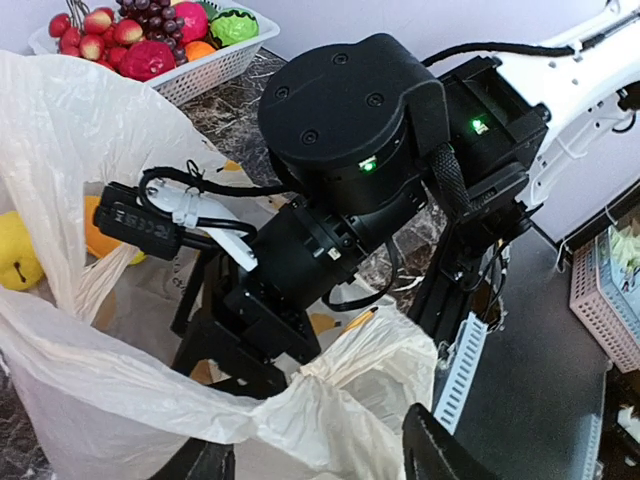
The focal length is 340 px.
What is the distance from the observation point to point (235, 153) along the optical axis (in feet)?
1.52

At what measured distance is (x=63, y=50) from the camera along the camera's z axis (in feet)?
1.12

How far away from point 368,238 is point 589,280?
0.62 metres

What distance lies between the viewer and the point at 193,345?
0.16m

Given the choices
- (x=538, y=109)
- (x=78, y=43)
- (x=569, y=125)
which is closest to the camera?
(x=538, y=109)

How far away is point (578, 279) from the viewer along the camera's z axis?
55.5 cm

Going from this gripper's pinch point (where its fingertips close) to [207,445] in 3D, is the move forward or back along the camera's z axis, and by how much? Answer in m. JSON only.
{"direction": "back", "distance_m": 0.022}

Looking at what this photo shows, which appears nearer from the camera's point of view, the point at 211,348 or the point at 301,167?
the point at 301,167

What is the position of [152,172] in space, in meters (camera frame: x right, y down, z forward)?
(-0.085, -0.037, 0.167)

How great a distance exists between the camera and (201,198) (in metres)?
0.19

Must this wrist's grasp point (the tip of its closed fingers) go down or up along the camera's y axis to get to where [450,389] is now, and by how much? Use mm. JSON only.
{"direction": "down", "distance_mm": 129}

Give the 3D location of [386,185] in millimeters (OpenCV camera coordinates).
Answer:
(32, -24, 142)

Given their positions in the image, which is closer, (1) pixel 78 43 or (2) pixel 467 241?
(1) pixel 78 43

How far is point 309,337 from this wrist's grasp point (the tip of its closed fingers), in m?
0.09

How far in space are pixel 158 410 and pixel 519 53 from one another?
0.838ft

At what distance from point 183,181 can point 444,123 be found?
0.14m

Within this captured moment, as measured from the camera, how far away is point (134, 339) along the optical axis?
295mm

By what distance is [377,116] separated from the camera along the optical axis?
0.11 meters

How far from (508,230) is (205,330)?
0.42 m

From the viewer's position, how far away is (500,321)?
1.505 feet

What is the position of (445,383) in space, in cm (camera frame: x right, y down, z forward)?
(16.6, 17.5, 37.7)

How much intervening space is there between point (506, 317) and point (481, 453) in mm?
218

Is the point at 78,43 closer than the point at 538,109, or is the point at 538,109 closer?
the point at 538,109

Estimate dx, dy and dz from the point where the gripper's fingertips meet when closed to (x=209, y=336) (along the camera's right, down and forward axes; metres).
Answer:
(-0.051, -0.008, 0.064)

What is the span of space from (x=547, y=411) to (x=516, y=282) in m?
0.23

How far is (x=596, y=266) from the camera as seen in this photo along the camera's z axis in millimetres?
516

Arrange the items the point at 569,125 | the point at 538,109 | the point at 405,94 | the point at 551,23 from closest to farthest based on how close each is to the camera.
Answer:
the point at 405,94
the point at 538,109
the point at 569,125
the point at 551,23
